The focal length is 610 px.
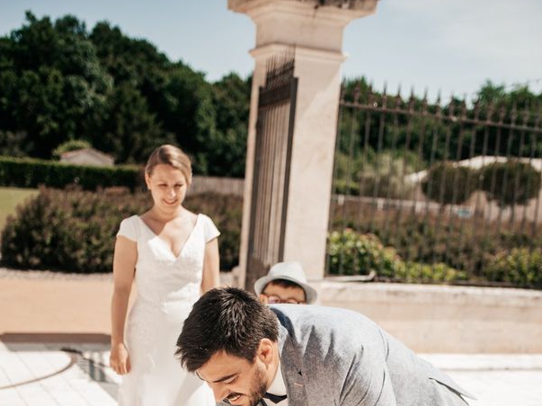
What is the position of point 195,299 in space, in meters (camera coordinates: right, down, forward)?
(-0.41, 0.52, 3.28)

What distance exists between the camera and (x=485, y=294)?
6.41 m

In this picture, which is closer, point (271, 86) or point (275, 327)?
point (275, 327)

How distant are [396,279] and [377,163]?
155cm

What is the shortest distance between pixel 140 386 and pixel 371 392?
6.09 ft

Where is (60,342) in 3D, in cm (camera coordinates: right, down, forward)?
(-212, 141, 613)

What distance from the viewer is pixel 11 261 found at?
10.4 metres

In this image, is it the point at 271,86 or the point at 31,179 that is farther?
the point at 31,179

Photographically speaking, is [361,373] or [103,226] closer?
[361,373]

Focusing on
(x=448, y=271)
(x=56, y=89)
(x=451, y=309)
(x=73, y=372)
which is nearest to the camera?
(x=73, y=372)

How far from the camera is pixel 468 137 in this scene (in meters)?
33.1

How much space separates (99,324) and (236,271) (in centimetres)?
212

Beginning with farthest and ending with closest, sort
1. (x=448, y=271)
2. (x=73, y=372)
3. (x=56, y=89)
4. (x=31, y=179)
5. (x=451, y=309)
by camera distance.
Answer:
(x=56, y=89), (x=31, y=179), (x=448, y=271), (x=451, y=309), (x=73, y=372)

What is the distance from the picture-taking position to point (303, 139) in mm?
5384

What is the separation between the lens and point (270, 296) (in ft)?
10.4

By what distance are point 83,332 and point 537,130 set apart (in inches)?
212

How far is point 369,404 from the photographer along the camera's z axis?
5.28ft

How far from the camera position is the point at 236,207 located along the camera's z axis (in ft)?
46.8

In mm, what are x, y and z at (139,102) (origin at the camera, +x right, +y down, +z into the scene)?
(-10561, -8066, 48904)

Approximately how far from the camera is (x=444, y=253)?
42.3ft

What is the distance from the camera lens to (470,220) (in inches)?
759

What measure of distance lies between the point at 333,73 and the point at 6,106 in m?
45.9

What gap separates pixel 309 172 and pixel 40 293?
16.3 feet
